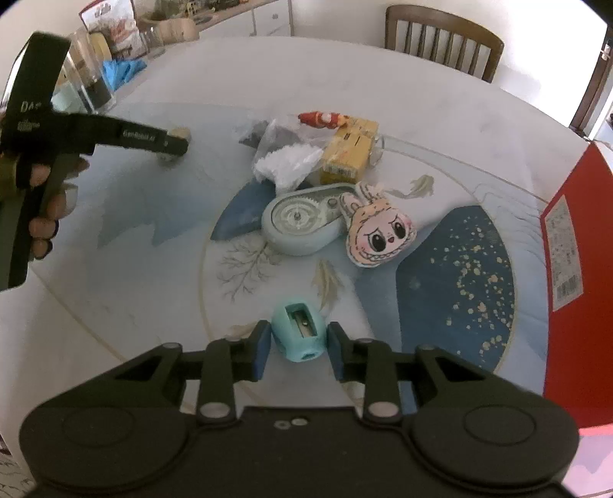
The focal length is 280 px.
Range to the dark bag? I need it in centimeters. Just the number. not in the image
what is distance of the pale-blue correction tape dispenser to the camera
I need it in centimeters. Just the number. 19.8
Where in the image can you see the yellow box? (347, 151)
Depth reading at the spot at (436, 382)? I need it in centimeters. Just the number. 6.6
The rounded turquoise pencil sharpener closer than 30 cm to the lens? yes
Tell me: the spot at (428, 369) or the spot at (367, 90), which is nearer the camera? spot at (428, 369)
